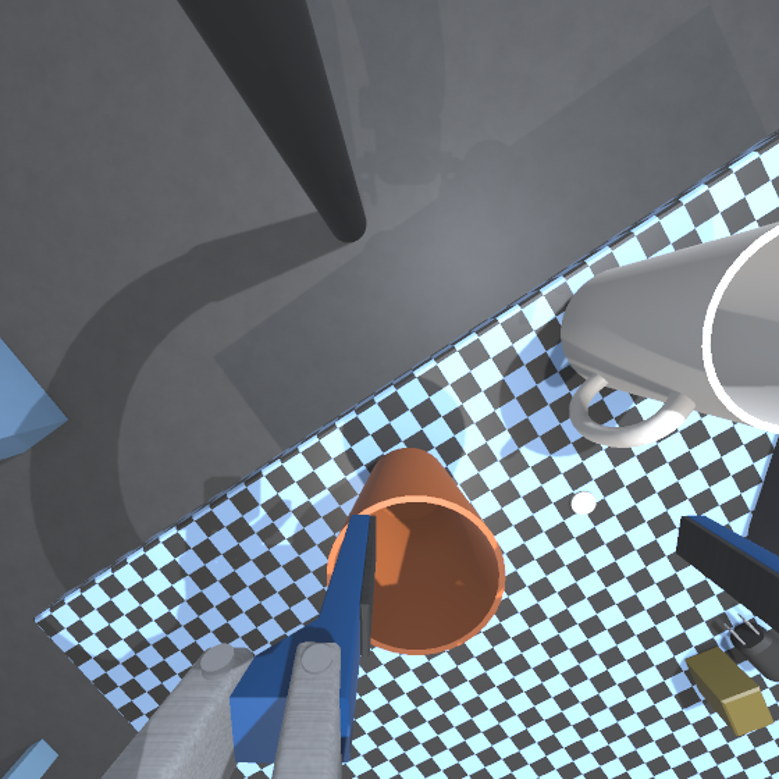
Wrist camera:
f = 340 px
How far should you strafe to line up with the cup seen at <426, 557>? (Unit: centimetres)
1.6 to the left
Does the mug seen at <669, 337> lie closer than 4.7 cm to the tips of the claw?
No.
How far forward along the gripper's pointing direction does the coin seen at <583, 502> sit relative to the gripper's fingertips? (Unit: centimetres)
14.9
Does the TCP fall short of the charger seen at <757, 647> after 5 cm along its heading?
Yes.
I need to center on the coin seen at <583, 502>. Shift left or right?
right
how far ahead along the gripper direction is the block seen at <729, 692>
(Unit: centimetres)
12.0
